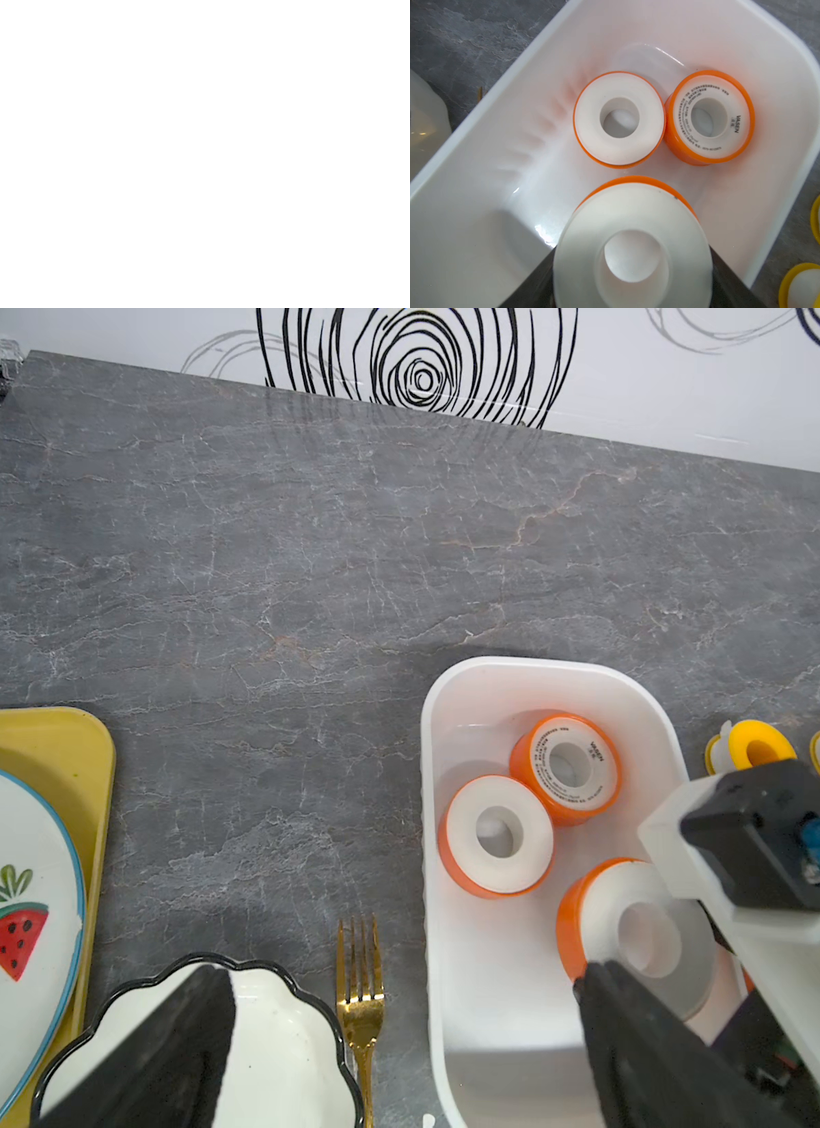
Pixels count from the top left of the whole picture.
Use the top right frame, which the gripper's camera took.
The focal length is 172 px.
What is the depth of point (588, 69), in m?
0.140
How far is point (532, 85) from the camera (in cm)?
10.3
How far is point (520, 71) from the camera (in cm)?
9.2
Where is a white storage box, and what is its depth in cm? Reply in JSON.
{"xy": [470, 213], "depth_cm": 11.3}
